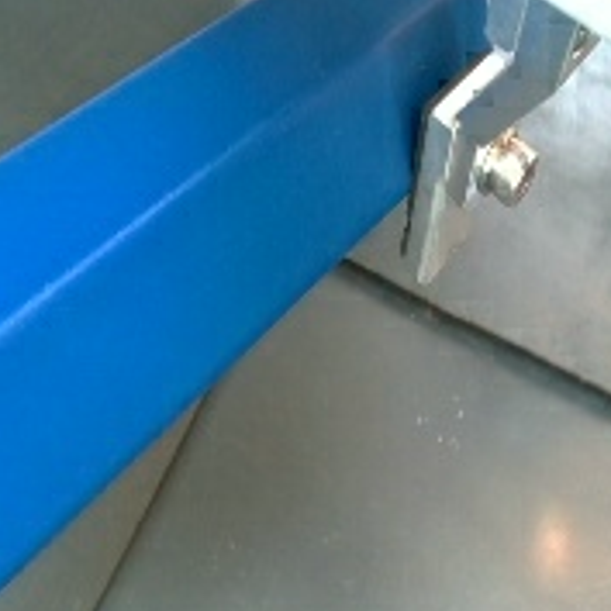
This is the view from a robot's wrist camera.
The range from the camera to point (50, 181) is 10 cm.
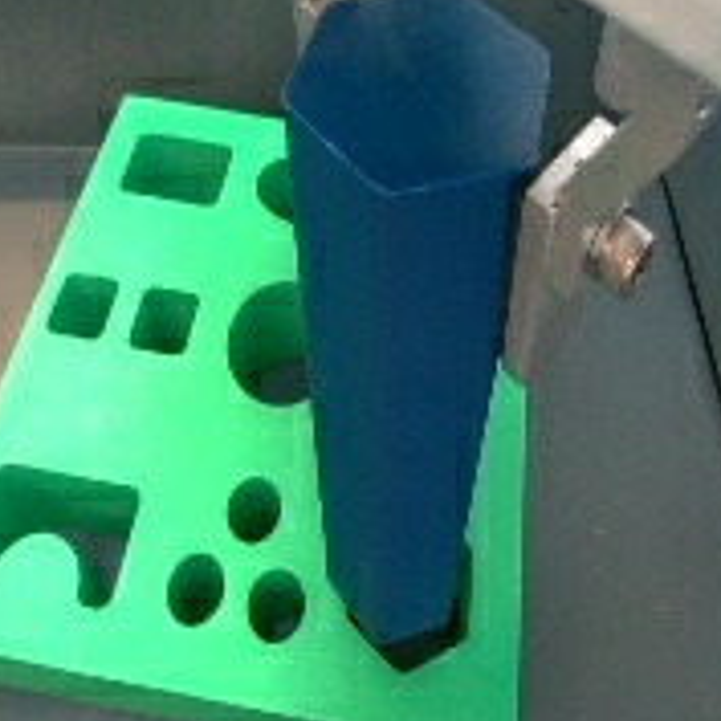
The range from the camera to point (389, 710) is 23 cm.
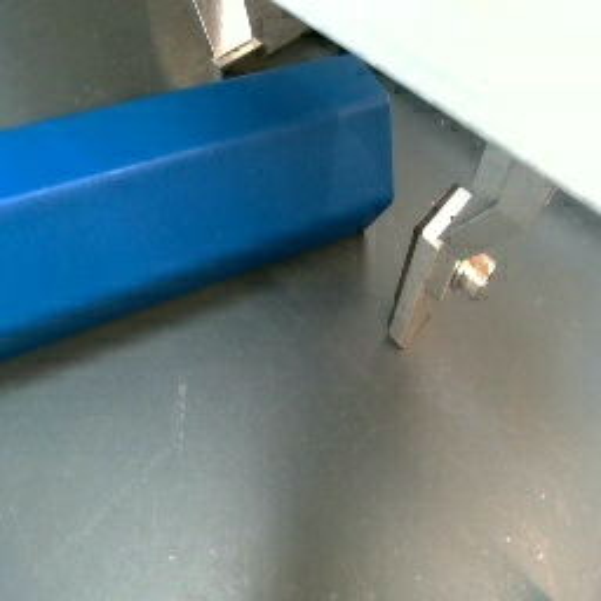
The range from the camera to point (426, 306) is 13 cm.
